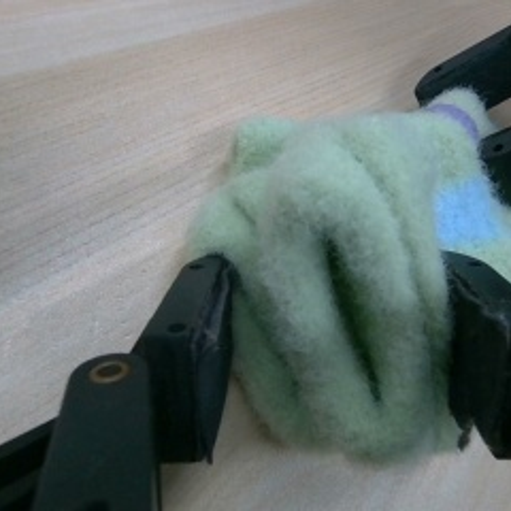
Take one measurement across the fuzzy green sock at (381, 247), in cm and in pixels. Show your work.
Physical size ≈ 6.3 cm
Endpoints: (361, 116), (414, 448)
Size in pixels = sqrt((414 - 361)^2 + (448 - 116)^2) = 336 px
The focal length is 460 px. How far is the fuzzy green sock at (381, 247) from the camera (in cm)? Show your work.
Distance = focal length * physical size / size in pixels = 460 * 6.3 / 336 = 8.6 cm
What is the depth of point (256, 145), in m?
0.13
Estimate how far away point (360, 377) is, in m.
0.09
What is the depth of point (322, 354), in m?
0.08
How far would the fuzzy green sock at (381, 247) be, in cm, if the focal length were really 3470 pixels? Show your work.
Distance = focal length * physical size / size in pixels = 3470 * 6.3 / 336 = 65.1 cm
